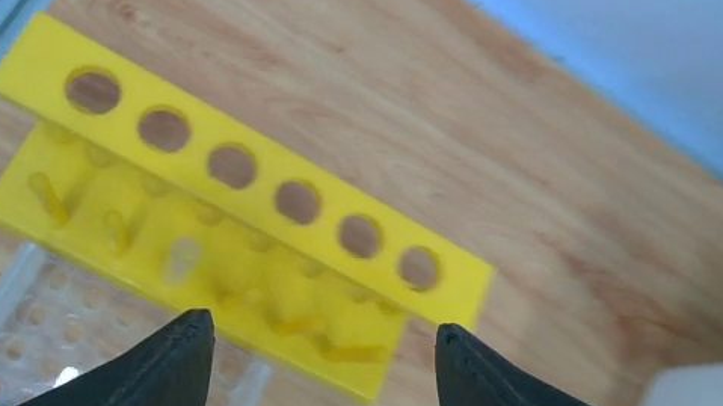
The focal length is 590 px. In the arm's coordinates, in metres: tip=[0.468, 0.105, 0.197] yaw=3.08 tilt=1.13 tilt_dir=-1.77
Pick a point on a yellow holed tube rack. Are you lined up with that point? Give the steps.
Yellow holed tube rack: at (233, 169)
Where the gripper would land if it went straight down: (225, 365)
Offset right in the picture: about -0.013 m
Offset up in the picture: about 0.079 m
Picture right, in the arm's axes = (cos(yaw), sin(yaw)) = (cos(3.08), sin(3.08)) = (-0.998, 0.062)
Picture up, in the arm's axes = (-sin(yaw), cos(yaw)) = (-0.062, -0.998)
Move = offset right * picture right + offset up * picture up = -0.013 * (-0.998, 0.062) + 0.079 * (-0.062, -0.998) = (0.008, -0.080) m
Goal = tip + move = (0.468, 0.105) + (0.008, -0.080) = (0.476, 0.025) m
Distance to move = sqrt(0.008^2 + (-0.080)^2) = 0.080 m
Lined up (within 0.02 m)? 0.080 >= 0.02, so no
